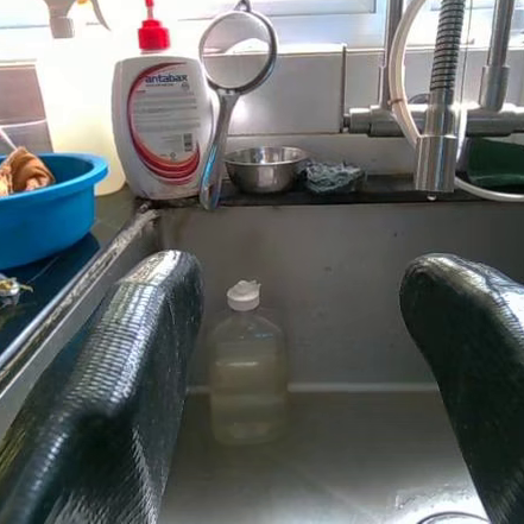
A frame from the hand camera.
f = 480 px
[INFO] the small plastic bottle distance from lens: 0.459 meters
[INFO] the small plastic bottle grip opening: 0.084 meters
